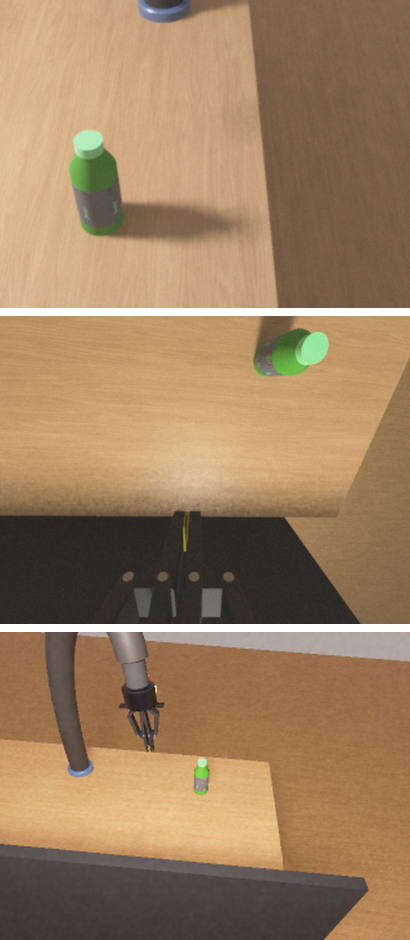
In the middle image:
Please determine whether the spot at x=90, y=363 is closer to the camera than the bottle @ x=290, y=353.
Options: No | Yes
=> No
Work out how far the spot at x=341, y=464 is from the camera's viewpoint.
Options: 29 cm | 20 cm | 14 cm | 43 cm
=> 43 cm
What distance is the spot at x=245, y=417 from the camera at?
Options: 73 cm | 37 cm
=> 37 cm
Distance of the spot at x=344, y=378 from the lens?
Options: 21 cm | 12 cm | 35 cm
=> 35 cm
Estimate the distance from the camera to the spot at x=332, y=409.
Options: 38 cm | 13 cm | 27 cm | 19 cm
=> 38 cm
